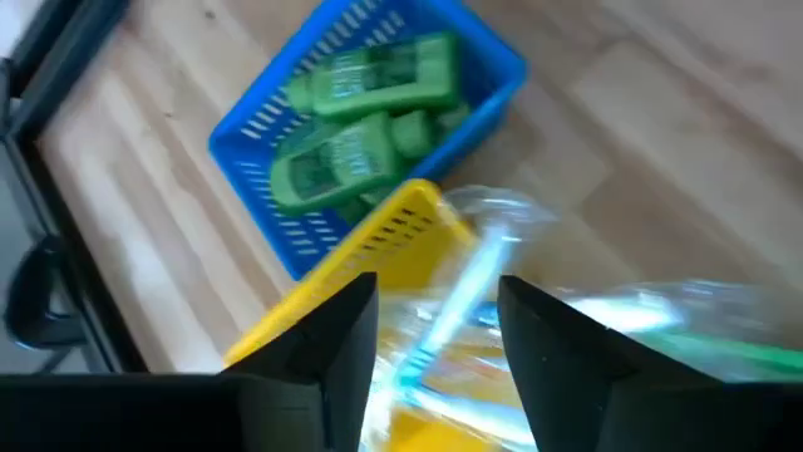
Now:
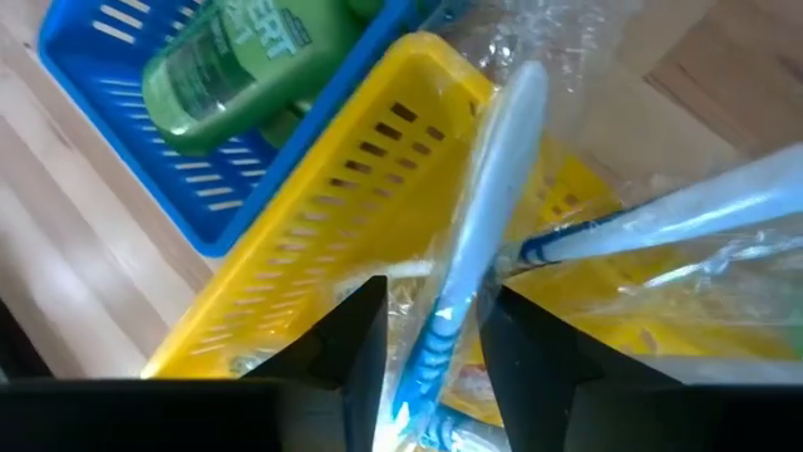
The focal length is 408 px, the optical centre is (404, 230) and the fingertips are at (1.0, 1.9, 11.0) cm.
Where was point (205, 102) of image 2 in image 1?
[309, 191]
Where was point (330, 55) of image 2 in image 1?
[387, 178]
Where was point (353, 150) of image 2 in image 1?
[377, 231]
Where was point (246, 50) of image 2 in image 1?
[339, 168]
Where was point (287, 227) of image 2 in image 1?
[334, 271]
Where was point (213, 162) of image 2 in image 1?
[302, 223]
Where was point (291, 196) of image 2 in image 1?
[340, 253]
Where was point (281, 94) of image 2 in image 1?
[353, 193]
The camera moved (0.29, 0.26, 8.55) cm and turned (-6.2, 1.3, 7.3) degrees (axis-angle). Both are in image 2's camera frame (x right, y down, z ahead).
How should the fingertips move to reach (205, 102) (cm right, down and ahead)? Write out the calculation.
In image 1: (309, 191)
Lens distortion: small
With the camera's turn undone = (309, 191) rotated by (6.2, -1.3, -7.3) degrees = (291, 159)
Disparity in x = 291 − 205 = 86 px
Pixels from centre = 291 − 404 = -113 px
Depth = (focal length × move right − pixels from centre × move ahead) ÷ disparity = (408 × 0.29 − (-113) × 8.55) ÷ 86 = (118.32 − (-966.15)) ÷ 86 = 1084.47 ÷ 86 = 12.6 cm
Right of the camera = (x − centre x) × depth ÷ focal length = (205 − 404) × 12.6 ÷ 408 = -6.1 cm
Down from the camera = (y − centre y) × depth ÷ focal length = (102 − 230) × 12.6 ÷ 408 = -4.0 cm
Offset = (right, down, depth) − fingertips = (-6.1, -4.0, 12.6) − (1.0, 1.9, 11.0) = (-7.1, -5.9, 1.6) cm
Between the fingers? no
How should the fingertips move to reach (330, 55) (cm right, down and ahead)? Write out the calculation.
In image 1: (387, 178)
Lens distortion: small
With the camera's turn undone = (387, 178) rotated by (6.2, -1.3, -7.3) degrees = (368, 136)
Disparity in y = 136 − 55 = 81 px
Pixels from centre = 136 − 230 = -94 px
Depth = (focal length × move down − pixels from centre × move ahead) ÷ disparity = (408 × 0.26 − (-94) × 8.55) ÷ 81 = (106.08 − (-803.7)) ÷ 81 = 909.78 ÷ 81 = 11.2 cm
Right of the camera = (x − centre x) × depth ÷ focal length = (330 − 404) × 11.2 ÷ 408 = -2.0 cm
Down from the camera = (y − centre y) × depth ÷ focal length = (55 − 230) × 11.2 ÷ 408 = -4.8 cm
Offset = (right, down, depth) − fingertips = (-2.0, -4.8, 11.2) − (1.0, 1.9, 11.0) = (-3.0, -6.7, 0.2) cm
Between the fingers? no
